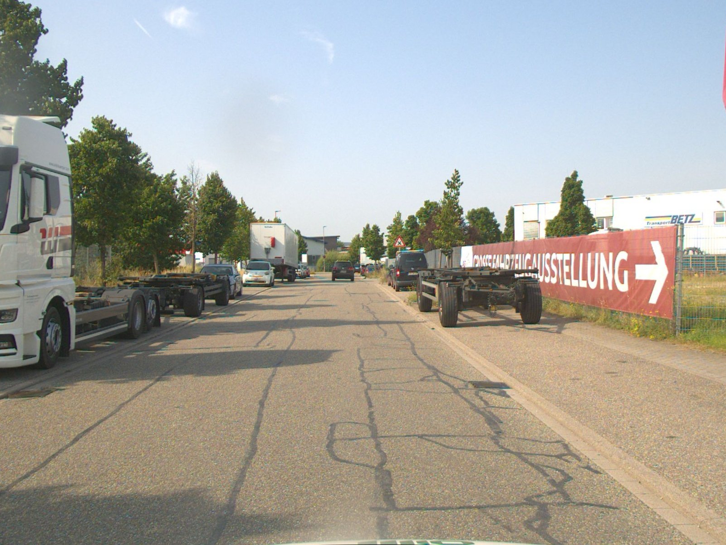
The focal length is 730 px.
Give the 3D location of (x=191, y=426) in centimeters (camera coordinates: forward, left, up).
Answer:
(732, 171, -145)

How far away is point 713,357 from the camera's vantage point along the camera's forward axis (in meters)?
10.9

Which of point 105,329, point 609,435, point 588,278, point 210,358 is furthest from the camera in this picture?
point 588,278

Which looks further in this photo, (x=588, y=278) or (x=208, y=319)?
(x=208, y=319)

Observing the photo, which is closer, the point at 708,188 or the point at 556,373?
the point at 556,373

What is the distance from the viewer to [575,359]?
11.4 m

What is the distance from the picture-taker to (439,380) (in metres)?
9.95

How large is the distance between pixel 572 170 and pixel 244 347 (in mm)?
60590

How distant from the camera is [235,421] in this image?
24.2ft

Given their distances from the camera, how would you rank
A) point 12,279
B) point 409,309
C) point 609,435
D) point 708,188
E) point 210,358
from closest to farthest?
point 609,435 → point 12,279 → point 210,358 → point 409,309 → point 708,188

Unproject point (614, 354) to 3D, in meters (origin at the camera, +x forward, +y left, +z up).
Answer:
(11.75, -4.06, -1.25)

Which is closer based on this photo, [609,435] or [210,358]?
[609,435]

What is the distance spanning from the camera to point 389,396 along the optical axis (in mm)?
8821

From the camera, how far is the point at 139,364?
12.2 meters

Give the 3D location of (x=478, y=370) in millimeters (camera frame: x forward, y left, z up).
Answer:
(10978, -1727, -1406)

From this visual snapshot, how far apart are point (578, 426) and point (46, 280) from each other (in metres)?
8.07

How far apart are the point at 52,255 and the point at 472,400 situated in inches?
268

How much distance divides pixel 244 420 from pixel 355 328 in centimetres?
1027

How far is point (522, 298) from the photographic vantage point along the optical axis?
1773cm

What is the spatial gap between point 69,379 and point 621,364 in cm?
813

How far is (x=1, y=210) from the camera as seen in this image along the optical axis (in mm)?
10228

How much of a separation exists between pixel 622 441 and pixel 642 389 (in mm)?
2549

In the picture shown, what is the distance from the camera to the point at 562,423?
7366 mm
